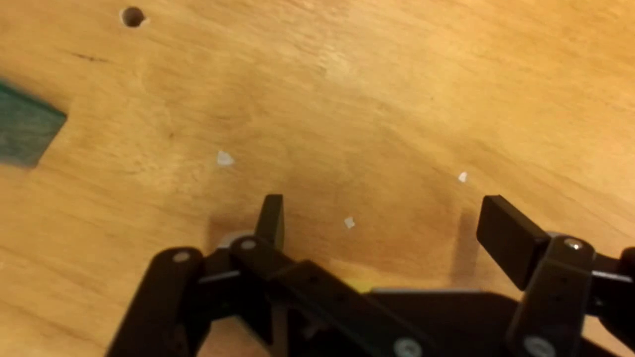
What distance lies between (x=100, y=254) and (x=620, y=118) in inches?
10.40

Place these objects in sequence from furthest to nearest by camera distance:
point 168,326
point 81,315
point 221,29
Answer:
point 221,29, point 81,315, point 168,326

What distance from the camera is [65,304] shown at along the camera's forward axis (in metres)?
0.16

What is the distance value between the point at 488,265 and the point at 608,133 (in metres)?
0.10

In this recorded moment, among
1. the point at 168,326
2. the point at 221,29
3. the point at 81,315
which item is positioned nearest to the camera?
the point at 168,326

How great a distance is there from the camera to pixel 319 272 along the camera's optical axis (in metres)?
0.09

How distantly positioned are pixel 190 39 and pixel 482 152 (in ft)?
0.50

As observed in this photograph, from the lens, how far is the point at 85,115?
0.545 ft

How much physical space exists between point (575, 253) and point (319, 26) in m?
0.14

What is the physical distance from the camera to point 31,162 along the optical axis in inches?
6.31

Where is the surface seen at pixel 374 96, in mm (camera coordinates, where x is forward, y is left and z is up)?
(181, -27, 42)

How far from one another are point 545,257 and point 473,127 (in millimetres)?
96

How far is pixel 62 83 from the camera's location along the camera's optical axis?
0.17 meters

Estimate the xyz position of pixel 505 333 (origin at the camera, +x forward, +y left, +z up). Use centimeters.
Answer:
(7.3, -3.8, -3.1)

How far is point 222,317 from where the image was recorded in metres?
0.12

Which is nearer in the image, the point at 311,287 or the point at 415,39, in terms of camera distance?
the point at 311,287

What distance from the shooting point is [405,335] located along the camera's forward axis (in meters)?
0.07

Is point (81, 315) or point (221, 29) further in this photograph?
point (221, 29)

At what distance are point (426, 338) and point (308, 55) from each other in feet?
0.48

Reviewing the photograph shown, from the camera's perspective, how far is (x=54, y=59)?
168 millimetres

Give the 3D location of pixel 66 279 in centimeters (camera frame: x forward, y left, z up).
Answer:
(15.7, 10.9, -4.3)

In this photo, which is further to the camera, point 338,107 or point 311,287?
point 338,107

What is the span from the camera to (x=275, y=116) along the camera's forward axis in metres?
0.17
